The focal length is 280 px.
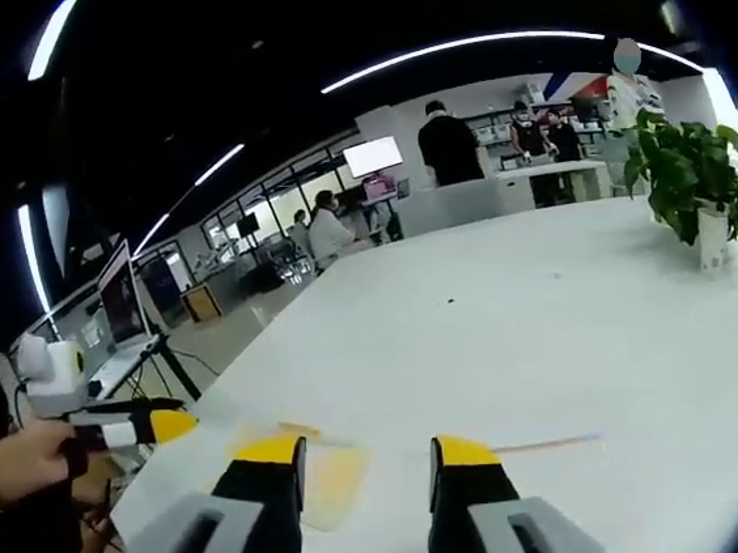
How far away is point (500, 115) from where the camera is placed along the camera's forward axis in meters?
3.083

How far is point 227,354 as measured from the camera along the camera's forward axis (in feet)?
7.688

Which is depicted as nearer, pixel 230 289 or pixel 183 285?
pixel 230 289

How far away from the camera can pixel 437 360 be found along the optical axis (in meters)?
0.344

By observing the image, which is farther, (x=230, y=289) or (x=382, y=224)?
(x=230, y=289)

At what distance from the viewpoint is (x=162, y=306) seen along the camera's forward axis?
14.049 ft

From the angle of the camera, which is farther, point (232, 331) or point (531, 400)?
point (232, 331)

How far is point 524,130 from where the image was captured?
253.1 cm

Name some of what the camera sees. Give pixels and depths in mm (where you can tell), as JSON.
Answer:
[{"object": "potted plant", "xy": [700, 186]}, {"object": "container", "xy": [323, 469], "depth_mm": 230}]

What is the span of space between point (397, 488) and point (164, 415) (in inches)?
9.01

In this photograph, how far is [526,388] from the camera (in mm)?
238

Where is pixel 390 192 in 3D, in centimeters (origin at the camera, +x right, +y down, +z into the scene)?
(20.1, -78.5, 248.7)

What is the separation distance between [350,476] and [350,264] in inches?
34.30

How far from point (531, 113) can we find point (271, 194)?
4284 millimetres

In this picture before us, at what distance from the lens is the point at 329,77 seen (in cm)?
288.8

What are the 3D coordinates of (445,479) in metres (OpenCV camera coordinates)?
(0.025, 0.064, 0.068)

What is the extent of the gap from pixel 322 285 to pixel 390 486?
2.477 feet

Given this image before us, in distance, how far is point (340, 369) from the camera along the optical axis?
1.332 ft
